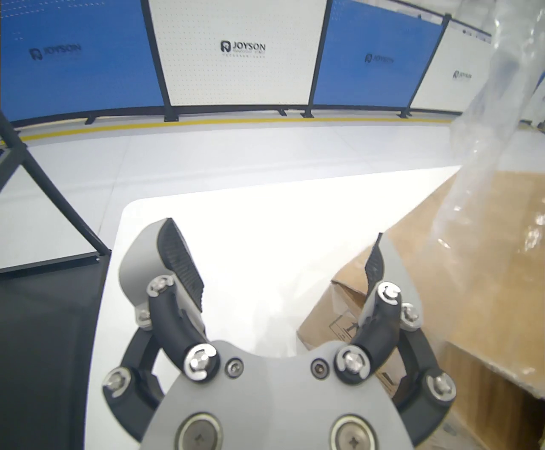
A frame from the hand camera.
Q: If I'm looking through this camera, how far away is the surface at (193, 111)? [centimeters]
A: The depth is 199.0 centimeters.
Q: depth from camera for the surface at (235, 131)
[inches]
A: Approximately 76.7 inches.
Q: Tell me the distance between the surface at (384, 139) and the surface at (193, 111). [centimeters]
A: Around 200.8 centimeters, point to point.
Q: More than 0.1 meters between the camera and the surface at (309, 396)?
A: No.
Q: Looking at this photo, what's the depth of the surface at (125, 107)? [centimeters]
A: That's 178.5 centimeters.
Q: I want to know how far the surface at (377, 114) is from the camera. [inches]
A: I'd estimate 103.8 inches.
